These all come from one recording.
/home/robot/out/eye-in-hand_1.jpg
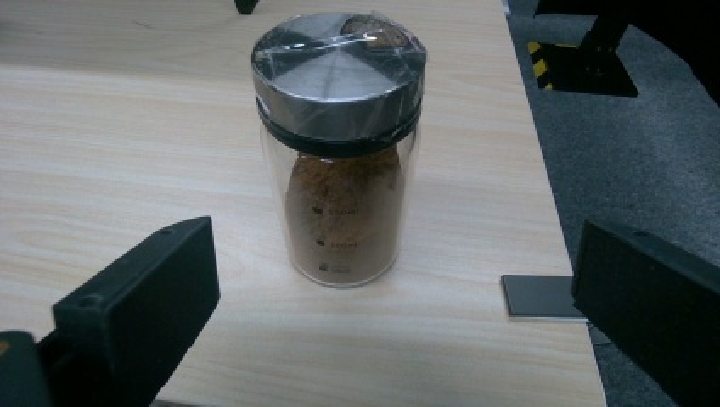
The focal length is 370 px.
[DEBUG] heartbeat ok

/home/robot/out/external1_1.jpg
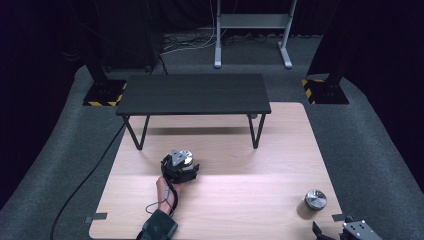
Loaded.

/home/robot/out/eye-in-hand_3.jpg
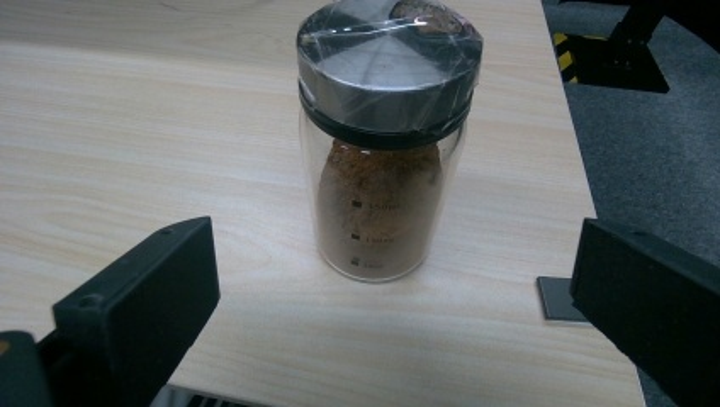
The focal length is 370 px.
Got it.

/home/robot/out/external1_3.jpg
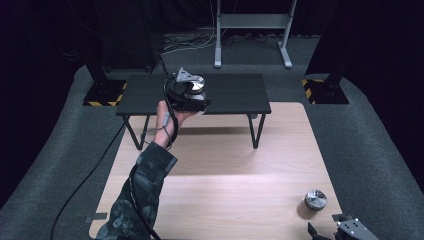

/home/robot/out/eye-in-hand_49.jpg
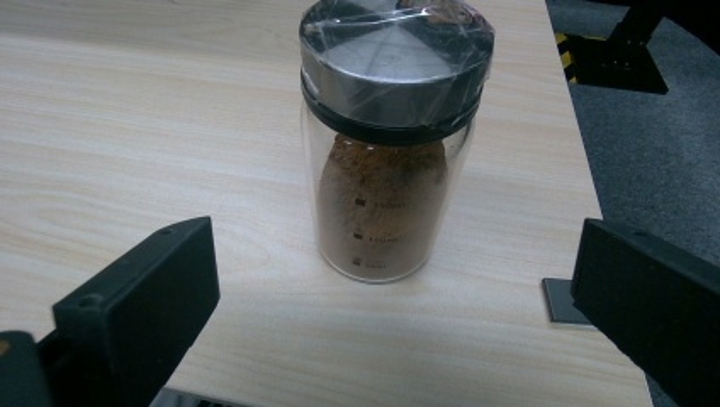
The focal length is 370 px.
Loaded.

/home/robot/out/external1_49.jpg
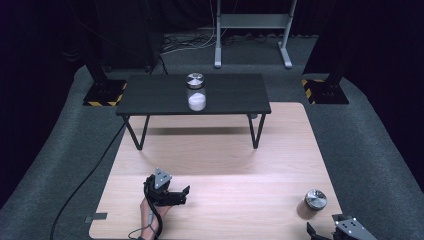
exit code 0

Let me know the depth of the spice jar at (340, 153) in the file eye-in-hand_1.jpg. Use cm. 9.9cm
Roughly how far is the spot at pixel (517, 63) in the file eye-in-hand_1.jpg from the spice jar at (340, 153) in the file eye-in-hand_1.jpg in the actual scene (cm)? 23.6cm
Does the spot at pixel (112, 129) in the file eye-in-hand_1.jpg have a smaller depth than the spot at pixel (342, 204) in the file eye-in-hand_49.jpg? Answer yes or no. no
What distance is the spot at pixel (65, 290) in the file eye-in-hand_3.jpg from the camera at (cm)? 15.2cm
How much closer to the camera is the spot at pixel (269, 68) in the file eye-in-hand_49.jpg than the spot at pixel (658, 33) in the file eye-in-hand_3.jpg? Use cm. 116.3cm
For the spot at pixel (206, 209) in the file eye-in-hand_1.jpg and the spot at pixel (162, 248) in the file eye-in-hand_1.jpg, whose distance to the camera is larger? the spot at pixel (206, 209) in the file eye-in-hand_1.jpg
